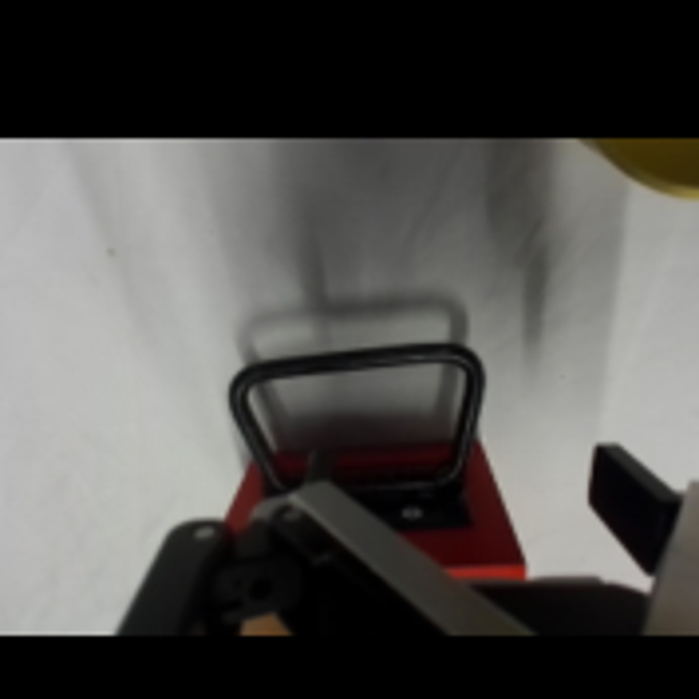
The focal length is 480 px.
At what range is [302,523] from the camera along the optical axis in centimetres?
10.2

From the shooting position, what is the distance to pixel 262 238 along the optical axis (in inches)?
8.09

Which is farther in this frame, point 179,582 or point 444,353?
point 444,353

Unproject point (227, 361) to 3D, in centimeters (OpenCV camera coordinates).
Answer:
(-5.8, 0.6, 22.9)

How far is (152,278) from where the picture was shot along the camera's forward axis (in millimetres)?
215

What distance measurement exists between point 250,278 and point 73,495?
16.8 centimetres

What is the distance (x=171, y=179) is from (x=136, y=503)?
177mm

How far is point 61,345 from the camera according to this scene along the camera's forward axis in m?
0.229

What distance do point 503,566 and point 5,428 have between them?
0.821 ft

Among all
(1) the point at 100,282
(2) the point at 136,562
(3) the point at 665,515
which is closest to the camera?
(3) the point at 665,515

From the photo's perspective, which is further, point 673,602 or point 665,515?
point 665,515

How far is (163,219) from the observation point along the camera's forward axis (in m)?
0.204

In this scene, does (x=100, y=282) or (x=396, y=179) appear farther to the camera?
(x=100, y=282)

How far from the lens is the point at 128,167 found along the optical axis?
197mm

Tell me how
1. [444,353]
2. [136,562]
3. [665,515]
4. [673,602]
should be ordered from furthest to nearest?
[136,562] → [444,353] → [665,515] → [673,602]

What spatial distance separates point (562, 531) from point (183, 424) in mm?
219

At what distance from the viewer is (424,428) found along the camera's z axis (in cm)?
23.9

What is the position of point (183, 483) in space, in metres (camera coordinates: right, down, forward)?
(-0.091, 0.074, 0.261)

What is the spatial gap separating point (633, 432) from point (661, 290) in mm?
75

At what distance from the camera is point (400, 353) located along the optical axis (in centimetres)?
18.9

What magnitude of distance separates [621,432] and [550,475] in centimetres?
4.2

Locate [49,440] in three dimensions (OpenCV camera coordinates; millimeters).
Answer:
(-156, 48, 252)

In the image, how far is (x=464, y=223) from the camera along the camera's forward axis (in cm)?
19.9
